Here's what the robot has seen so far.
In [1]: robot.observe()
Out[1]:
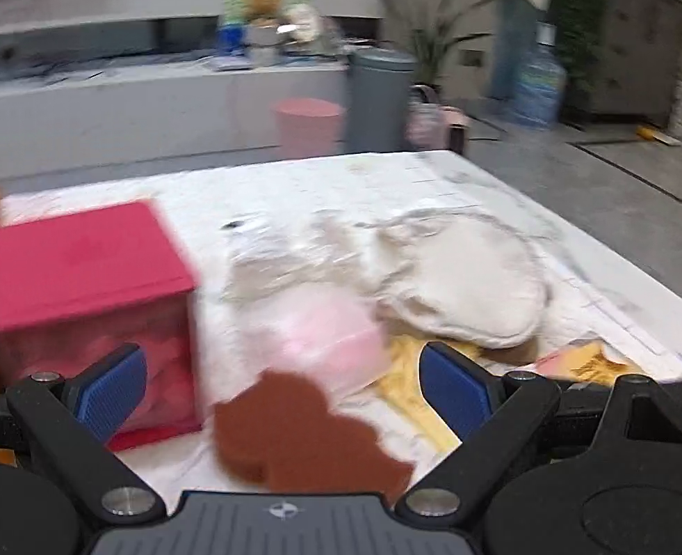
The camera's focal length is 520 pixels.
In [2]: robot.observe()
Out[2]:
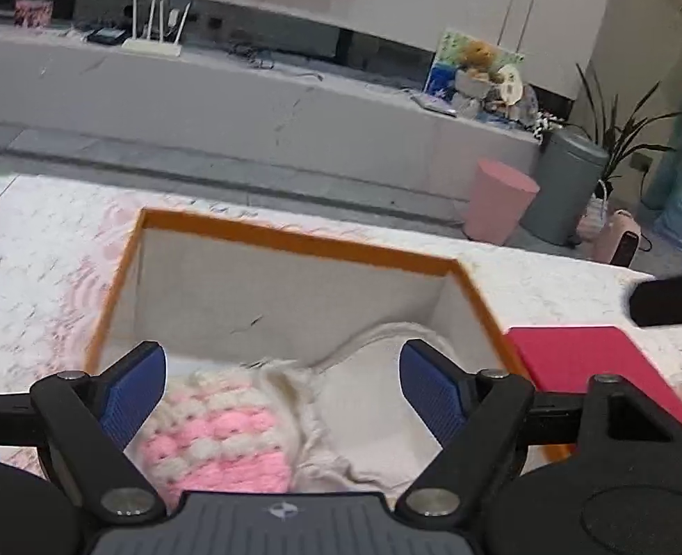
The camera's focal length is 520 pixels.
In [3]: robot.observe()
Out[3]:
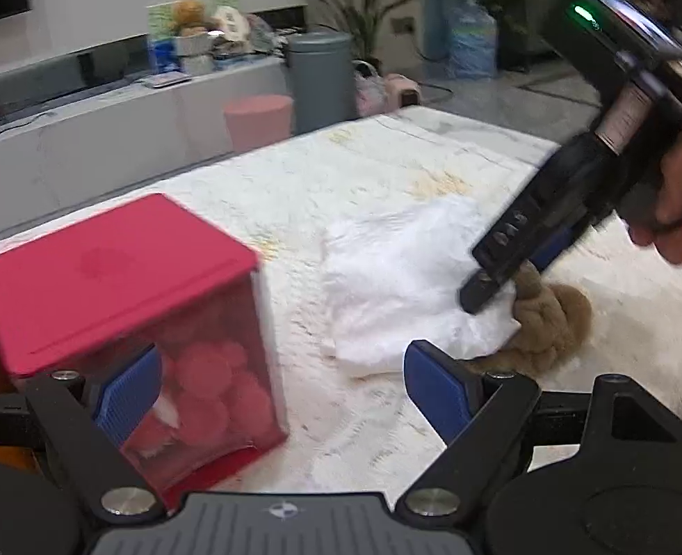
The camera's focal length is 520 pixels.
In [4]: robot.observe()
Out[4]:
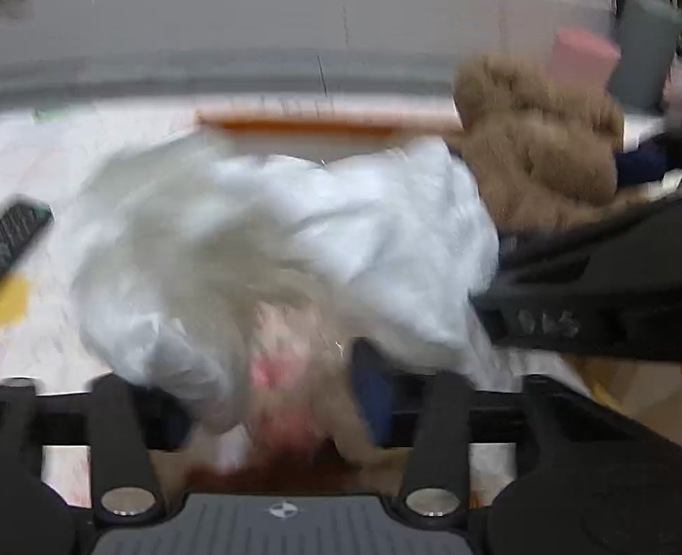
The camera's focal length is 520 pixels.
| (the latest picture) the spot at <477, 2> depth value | 57.1 in |
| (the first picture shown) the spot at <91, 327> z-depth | 9.6 in |
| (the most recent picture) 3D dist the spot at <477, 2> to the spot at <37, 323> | 63.4 in |
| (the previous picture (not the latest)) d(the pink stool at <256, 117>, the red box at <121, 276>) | 53.1 in |
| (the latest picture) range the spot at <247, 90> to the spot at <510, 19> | 35.8 in |
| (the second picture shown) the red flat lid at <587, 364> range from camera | 11.1 in |
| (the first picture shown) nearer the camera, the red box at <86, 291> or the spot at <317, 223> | The red box at <86, 291> |
